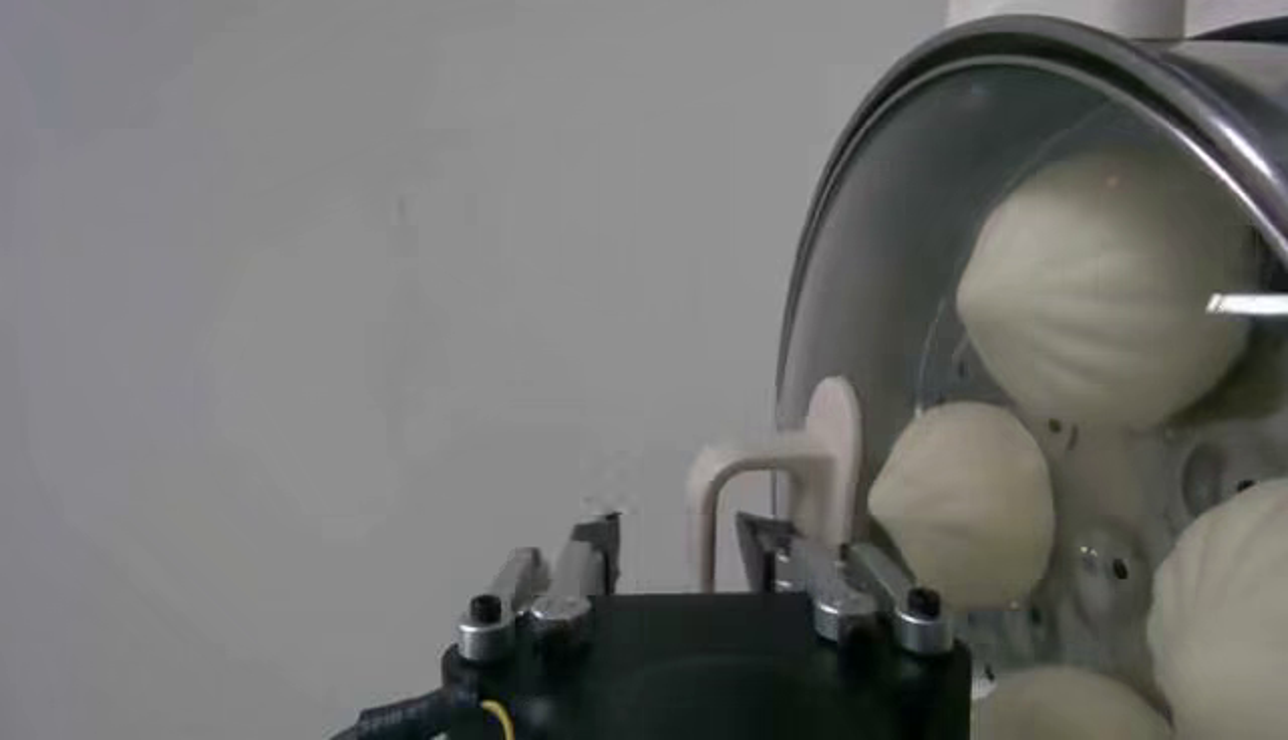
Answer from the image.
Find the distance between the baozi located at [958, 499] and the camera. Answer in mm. Estimated at 232 millimeters.
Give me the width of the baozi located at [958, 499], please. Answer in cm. 6.2 centimeters or so.
